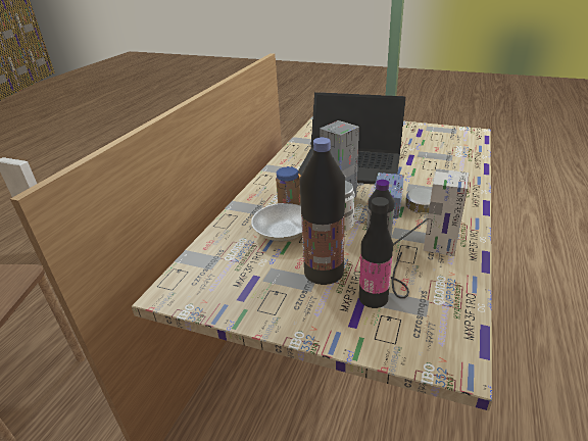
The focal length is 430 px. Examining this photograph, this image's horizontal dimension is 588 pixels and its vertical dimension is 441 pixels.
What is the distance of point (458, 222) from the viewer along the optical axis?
915 mm

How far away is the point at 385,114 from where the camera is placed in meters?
1.391

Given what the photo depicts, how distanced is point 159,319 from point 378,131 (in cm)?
90.6

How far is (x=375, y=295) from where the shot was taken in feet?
2.720

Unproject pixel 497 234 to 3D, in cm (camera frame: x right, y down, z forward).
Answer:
(109.4, 7.4, 224.2)

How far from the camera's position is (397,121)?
4.543 feet

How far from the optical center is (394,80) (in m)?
2.589

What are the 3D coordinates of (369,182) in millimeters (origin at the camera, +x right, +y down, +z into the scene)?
(225, -114, 1260)

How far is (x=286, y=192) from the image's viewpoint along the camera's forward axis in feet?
3.660

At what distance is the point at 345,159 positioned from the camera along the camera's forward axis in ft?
3.617

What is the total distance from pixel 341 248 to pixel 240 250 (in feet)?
0.883

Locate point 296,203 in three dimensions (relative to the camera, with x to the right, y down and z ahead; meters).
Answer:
(0.009, -0.045, 1.143)

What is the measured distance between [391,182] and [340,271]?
0.351 metres

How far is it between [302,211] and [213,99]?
69.7 centimetres

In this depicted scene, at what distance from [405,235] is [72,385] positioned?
4.458 ft

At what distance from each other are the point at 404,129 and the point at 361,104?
280 mm

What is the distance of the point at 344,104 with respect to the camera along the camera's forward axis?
4.662ft

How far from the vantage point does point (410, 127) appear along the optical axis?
5.306 feet
